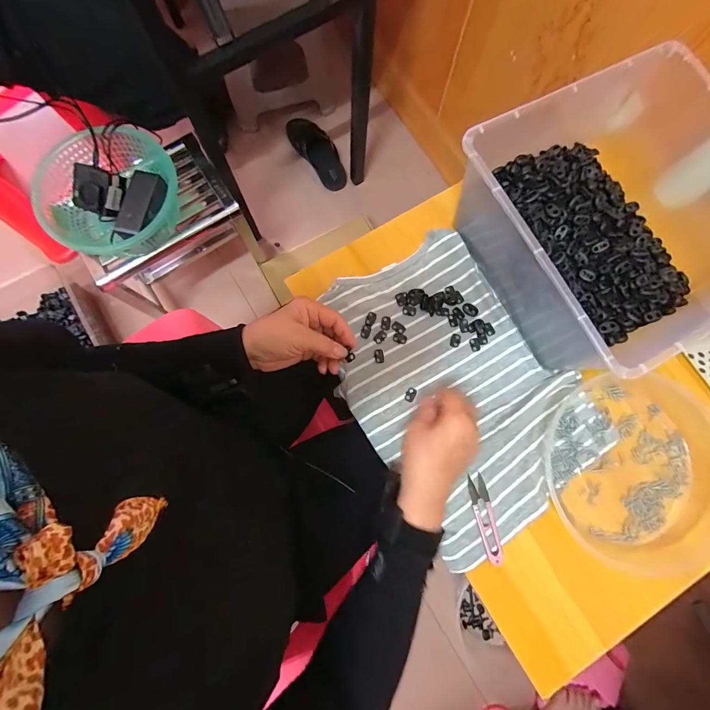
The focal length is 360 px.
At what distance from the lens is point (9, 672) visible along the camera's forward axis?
0.129 m

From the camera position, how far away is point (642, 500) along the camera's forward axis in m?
0.456

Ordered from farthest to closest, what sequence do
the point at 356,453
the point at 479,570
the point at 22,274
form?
the point at 22,274, the point at 356,453, the point at 479,570

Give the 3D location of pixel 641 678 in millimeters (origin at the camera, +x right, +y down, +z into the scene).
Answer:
(803, 906, 1016)

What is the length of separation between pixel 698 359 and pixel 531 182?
31.9 cm

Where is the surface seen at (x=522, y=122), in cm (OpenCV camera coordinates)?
(18.2, -25.4, 39.6)

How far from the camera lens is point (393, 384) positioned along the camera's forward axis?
0.476m

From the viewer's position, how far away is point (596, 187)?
1.585ft

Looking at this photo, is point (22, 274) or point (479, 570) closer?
point (479, 570)

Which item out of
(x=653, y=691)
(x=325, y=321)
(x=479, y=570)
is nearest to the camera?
(x=325, y=321)

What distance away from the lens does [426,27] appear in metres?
0.824

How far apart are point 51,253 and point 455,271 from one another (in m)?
1.133

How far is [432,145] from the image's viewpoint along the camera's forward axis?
1039 millimetres

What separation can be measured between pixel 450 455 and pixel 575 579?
27.3cm

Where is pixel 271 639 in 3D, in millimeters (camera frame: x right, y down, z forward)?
(-92, 315, 402)

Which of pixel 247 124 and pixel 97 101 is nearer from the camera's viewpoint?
pixel 97 101

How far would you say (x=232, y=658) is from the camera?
0.389m

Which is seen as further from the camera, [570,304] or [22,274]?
[22,274]

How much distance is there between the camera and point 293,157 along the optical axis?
112.2 cm

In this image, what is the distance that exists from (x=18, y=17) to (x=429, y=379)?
89.4 centimetres

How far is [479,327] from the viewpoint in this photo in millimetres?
489

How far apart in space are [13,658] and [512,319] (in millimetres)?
516

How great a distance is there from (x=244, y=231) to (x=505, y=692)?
4.214ft
